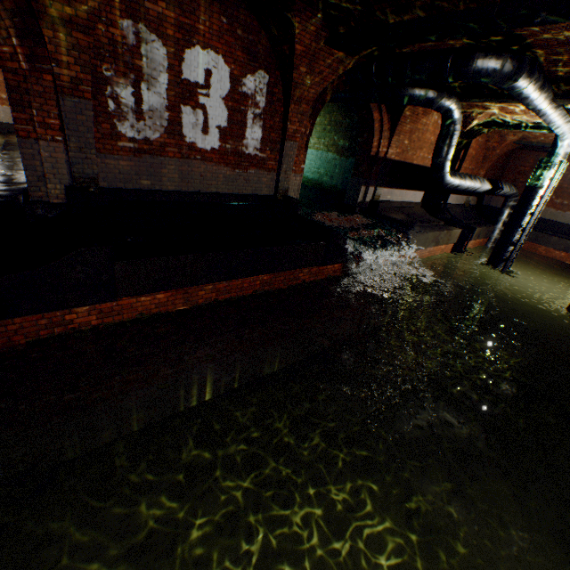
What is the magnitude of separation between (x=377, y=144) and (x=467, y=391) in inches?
392

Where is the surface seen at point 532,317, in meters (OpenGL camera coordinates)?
(15.27, -2.01, -17.61)

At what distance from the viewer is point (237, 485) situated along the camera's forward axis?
6.62 meters

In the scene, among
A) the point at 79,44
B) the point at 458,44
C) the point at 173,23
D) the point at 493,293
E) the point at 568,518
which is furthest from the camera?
the point at 493,293

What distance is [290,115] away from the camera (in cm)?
764

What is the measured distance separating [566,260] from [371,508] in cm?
1864

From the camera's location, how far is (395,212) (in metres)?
12.6

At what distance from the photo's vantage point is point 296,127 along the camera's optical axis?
7.94 metres

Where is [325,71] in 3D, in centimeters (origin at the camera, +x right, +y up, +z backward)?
(102, 539, -720)

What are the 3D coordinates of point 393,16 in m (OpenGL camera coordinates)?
(1.92, 4.76, -5.05)

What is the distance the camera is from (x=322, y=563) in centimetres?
588

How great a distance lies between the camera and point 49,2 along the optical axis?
4.23m

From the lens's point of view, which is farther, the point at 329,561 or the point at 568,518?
the point at 568,518

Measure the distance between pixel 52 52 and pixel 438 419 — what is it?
1338 cm

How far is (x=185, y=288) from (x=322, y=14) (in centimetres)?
612

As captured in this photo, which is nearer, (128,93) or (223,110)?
(128,93)

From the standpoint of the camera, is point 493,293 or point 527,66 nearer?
point 527,66

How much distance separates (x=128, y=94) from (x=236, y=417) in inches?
309

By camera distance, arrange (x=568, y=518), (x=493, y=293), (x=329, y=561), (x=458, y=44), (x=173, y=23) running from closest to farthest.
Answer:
(x=173, y=23) < (x=329, y=561) < (x=458, y=44) < (x=568, y=518) < (x=493, y=293)

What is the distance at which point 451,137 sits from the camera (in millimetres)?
8742

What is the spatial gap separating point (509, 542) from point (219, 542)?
268 inches

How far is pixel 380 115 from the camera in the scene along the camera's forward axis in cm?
1002

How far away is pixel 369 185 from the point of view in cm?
1130
